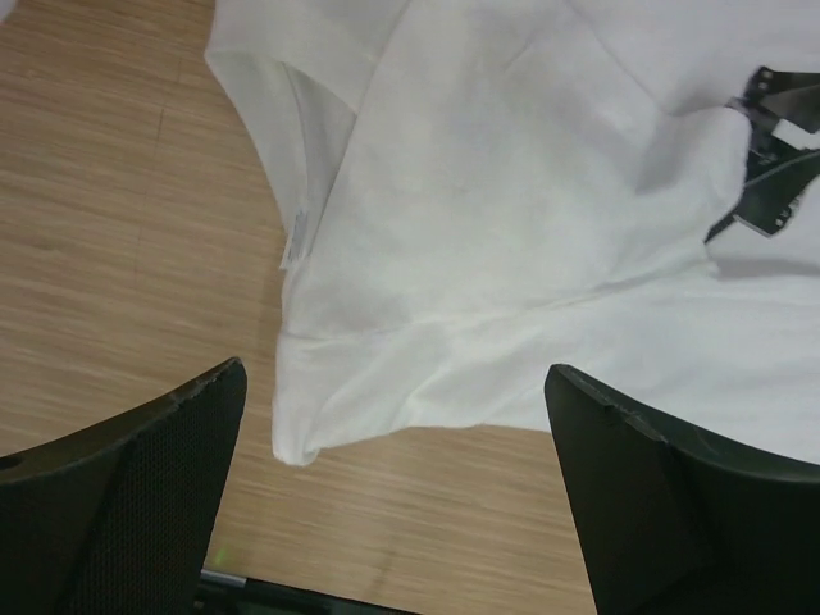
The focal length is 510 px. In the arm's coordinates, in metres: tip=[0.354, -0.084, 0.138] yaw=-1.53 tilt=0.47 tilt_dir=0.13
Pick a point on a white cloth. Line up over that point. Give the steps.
White cloth: pixel (522, 165)
Going straight down, the gripper lands at: (412, 249)
Offset right in the image ≈ 0.052 m
Offset up in the image ≈ 0.044 m
Image right, in the arm's axes = (cos(yaw), sin(yaw)) = (cos(-1.53), sin(-1.53)) = (0.041, -0.999)
Image up, in the arm's axes = (-sin(yaw), cos(yaw)) = (0.999, 0.041)
Move = offset right × image right + offset up × image up = 0.052 × (0.041, -0.999) + 0.044 × (0.999, 0.041) = (0.046, -0.050) m
Goal = tip + move = (0.354, -0.084) + (0.046, -0.050) = (0.400, -0.134) m
Distance to move = √(0.046² + (-0.050)²) = 0.068 m
Already lined up (within 0.02 m)? 0.068 ≥ 0.02, so no
